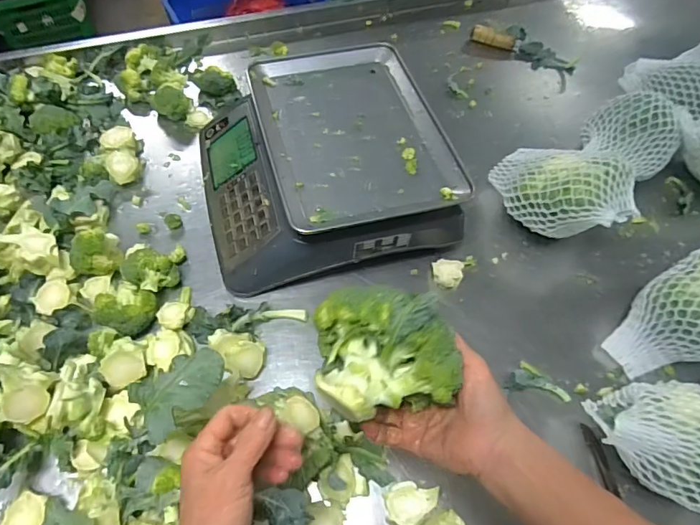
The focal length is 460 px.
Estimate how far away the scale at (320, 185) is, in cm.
66.3
